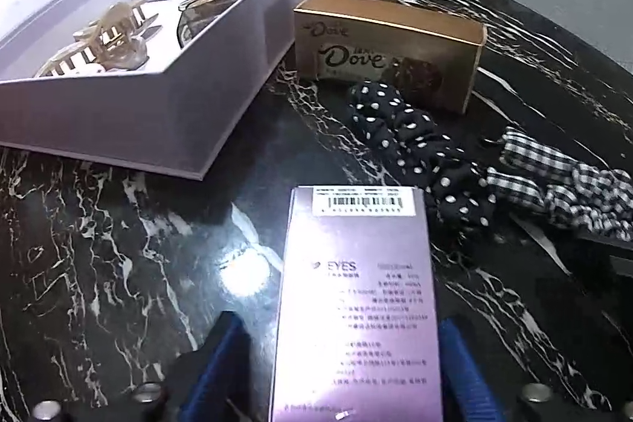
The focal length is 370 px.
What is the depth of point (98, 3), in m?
0.260
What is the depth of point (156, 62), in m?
0.225
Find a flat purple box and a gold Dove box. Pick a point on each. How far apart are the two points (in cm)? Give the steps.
Flat purple box: at (356, 315), depth: about 11.1 cm
Gold Dove box: at (389, 52), depth: about 17.5 cm
Difference in the image plane: about 11.7 cm
Depth difference = 17.5 - 11.1 = 6.4 cm
Straight-line distance = sqrt(difference in the image plane^2 + depth difference^2) = sqrt(11.7^2 + 6.4^2) = 13.3 cm
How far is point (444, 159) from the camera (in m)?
0.138
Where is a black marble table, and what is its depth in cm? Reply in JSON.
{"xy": [99, 249], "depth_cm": 14.2}
